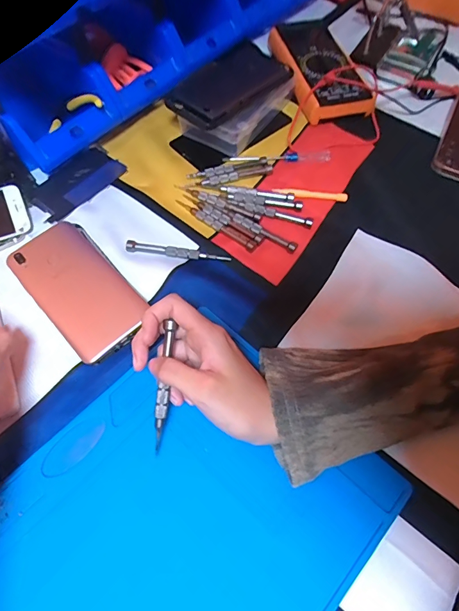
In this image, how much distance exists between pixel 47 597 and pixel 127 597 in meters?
0.054

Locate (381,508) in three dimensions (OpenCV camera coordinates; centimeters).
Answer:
(11.4, 15.2, 30.0)

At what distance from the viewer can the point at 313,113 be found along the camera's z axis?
490mm

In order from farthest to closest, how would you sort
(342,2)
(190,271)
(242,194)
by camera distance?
(342,2)
(242,194)
(190,271)

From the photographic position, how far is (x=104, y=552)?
0.291m

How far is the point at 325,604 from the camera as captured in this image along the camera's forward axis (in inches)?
10.78

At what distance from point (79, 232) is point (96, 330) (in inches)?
4.62

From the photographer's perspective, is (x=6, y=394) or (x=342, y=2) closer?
(x=6, y=394)

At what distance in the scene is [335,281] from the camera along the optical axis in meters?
0.392

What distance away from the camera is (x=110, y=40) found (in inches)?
19.49

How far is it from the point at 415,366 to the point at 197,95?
0.357 metres

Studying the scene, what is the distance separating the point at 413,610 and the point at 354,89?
20.61 inches

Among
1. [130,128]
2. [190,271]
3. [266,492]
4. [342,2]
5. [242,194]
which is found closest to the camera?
[266,492]

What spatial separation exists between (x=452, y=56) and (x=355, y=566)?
0.658m

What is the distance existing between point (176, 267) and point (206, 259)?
0.101 feet

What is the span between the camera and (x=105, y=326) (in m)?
0.356

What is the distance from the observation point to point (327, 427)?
29.0cm

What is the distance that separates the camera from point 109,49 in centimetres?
49.8

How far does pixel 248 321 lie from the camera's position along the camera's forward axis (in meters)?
0.368

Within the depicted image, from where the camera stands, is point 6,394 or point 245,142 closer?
point 6,394

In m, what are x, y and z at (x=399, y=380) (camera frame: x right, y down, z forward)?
(0.124, 0.055, 0.291)

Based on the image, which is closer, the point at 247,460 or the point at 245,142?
the point at 247,460

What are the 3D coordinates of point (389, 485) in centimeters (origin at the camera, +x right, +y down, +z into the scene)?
(12.3, 13.8, 30.7)
